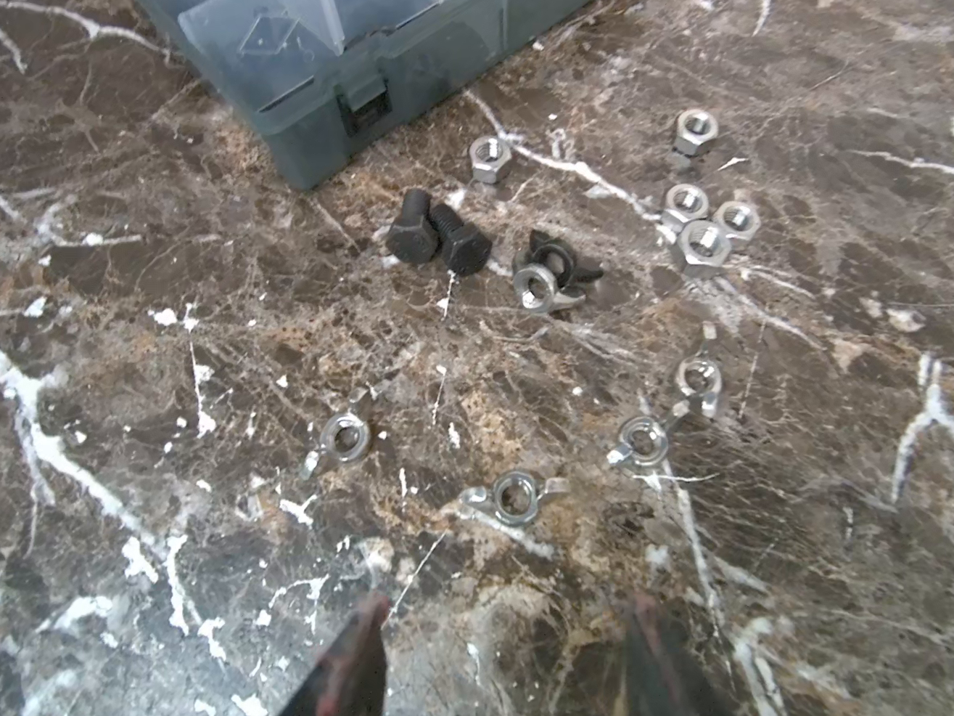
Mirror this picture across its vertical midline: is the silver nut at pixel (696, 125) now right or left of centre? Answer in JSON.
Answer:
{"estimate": "left"}
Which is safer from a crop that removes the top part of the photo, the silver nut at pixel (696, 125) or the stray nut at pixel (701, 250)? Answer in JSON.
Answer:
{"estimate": "the stray nut"}
